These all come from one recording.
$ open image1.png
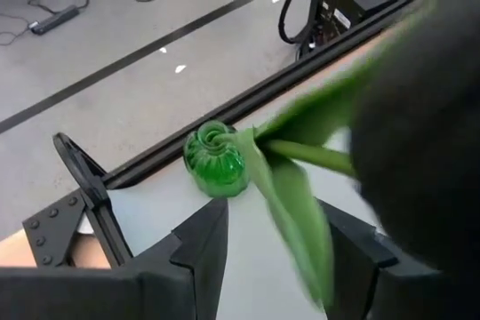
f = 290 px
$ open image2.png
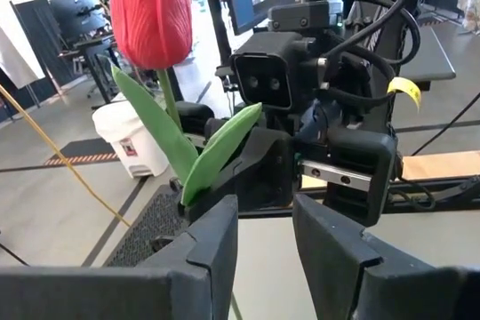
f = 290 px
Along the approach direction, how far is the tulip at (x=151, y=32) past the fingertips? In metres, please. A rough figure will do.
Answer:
0.03 meters
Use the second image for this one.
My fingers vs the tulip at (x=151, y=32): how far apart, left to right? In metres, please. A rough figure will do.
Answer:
left 0.05 meters
